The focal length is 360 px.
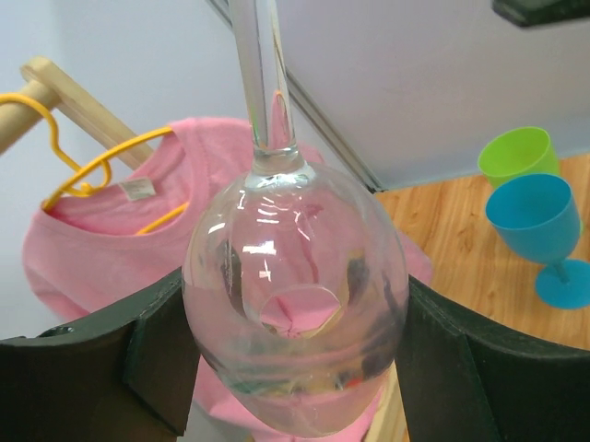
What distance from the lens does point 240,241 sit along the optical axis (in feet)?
0.28

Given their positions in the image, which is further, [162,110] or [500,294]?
[162,110]

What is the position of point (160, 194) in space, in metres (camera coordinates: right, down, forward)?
(-0.151, -0.032, 0.387)

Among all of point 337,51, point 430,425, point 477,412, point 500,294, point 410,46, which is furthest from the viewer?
point 337,51

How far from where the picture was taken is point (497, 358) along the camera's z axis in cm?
6.4

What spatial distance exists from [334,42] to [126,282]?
544mm

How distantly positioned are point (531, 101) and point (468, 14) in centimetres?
18.4

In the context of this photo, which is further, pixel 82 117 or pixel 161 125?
pixel 161 125

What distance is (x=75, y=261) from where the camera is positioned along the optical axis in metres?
0.42

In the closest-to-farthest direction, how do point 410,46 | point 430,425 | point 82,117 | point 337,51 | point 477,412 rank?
1. point 477,412
2. point 430,425
3. point 82,117
4. point 410,46
5. point 337,51

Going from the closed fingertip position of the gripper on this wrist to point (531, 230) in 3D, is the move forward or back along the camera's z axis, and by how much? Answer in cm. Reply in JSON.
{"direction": "forward", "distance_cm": 21.4}

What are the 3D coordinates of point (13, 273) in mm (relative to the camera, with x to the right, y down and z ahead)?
(-373, 65, 461)

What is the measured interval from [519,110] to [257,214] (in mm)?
688

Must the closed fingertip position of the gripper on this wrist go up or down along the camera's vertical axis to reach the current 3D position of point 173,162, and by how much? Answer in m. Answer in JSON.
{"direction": "up", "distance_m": 0.081}

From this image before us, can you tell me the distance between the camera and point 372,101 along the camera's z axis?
2.413 feet

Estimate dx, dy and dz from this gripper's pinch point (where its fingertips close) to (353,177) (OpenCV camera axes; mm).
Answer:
(134, -137, 759)

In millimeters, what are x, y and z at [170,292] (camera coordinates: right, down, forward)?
(-38, 20, 105)

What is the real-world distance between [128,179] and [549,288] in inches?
21.03

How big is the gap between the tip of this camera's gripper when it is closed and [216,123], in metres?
0.23

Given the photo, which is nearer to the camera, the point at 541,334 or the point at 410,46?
the point at 541,334

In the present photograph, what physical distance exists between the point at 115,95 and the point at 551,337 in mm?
714

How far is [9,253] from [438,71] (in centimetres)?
70.9

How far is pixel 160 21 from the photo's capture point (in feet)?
2.06

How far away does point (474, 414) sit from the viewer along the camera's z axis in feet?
0.24

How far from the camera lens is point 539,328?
0.45 m

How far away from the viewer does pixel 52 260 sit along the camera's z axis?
1.355ft

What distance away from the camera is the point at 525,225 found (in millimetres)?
429
